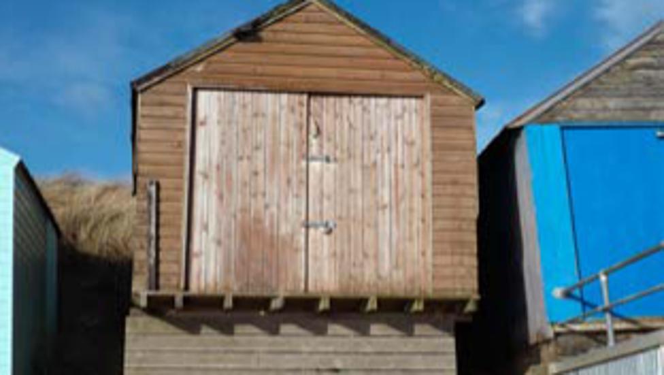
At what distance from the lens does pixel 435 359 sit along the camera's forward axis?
14172mm

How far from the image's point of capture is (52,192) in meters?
27.5

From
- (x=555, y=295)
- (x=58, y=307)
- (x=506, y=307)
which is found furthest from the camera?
(x=58, y=307)

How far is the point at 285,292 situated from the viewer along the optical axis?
13938mm

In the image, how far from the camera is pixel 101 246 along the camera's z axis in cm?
2478

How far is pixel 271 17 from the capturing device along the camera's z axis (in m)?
14.9

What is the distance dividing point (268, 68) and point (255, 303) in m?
3.40

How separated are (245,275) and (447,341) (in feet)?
9.63

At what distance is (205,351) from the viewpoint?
1379 centimetres

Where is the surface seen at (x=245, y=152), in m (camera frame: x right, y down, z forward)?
(-1.22, -0.49, 14.48)

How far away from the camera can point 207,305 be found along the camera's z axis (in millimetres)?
13891

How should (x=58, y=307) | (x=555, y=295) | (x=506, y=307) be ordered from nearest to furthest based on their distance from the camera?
(x=555, y=295), (x=506, y=307), (x=58, y=307)

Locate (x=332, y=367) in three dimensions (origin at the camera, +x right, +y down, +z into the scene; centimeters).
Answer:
(0, 245, 1397)

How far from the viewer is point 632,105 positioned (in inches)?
610

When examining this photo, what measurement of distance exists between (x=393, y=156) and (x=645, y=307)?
4.12 m

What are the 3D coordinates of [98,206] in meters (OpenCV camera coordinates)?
(-5.91, 0.48, 26.11)

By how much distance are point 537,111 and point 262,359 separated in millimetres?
5470

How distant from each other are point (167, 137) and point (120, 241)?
11.2 meters

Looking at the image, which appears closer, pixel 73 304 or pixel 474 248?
pixel 474 248

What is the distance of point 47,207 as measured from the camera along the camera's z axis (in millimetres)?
18609

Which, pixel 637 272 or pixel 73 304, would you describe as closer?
pixel 637 272

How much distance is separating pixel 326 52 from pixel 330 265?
10.2ft

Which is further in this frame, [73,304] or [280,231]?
[73,304]
